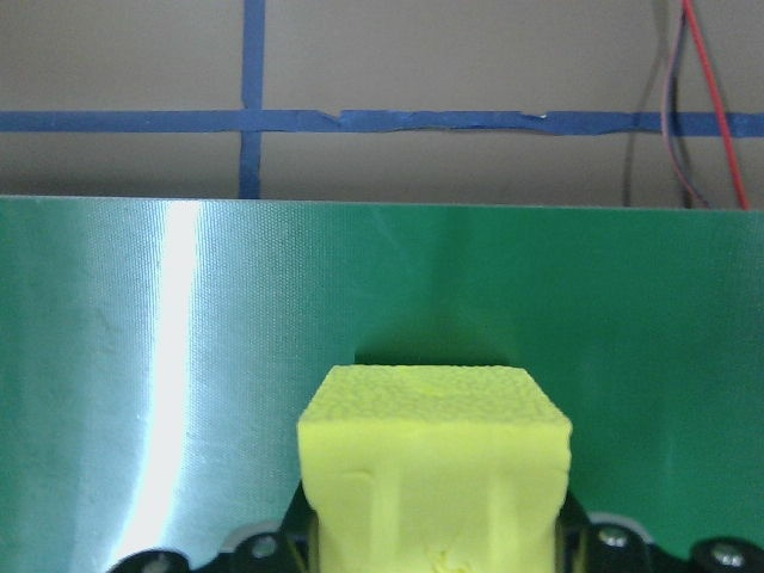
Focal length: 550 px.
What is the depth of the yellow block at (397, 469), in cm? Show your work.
Physical size: about 6.1 cm
Endpoints: (301, 469), (568, 469)
Apparent size = 568 - 301 = 267 px
Distance = focal length * physical size / apparent size = 550 * 6.1 / 267 = 12.6 cm
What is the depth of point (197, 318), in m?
0.19
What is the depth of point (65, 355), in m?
0.20
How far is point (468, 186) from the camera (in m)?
0.24
